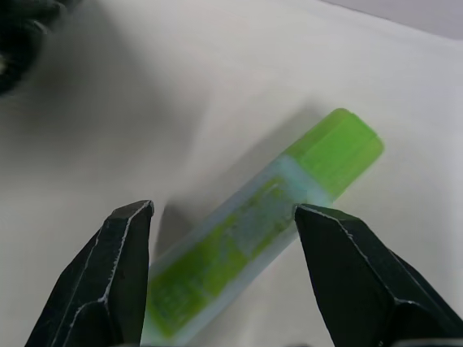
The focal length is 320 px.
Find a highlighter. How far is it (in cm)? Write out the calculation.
Location: (268, 226)
Endpoints: (225, 202), (276, 255)
Size in pixels = sqrt((276 - 225)^2 + (255 - 202)^2) = 74 px
Actual size ≈ 2.5 cm
Distance from the camera = focal length * actual size / size in pixels = 320 * 2.5 / 74 = 10.8 cm
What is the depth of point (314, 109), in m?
0.15
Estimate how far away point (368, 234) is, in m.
0.07
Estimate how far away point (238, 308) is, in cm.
11.1
